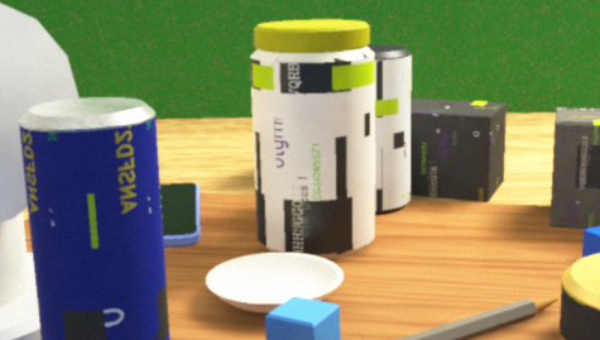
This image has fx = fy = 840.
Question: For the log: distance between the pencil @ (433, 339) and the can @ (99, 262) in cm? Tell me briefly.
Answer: approx 17.2 centimetres

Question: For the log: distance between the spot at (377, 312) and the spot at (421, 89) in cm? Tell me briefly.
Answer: approx 59.1 centimetres

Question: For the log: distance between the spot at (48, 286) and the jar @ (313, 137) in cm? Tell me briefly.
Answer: approx 22.3 centimetres

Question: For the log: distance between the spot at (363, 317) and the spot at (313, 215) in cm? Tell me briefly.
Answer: approx 9.3 centimetres

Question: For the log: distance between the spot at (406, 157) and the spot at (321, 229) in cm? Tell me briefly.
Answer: approx 12.9 centimetres

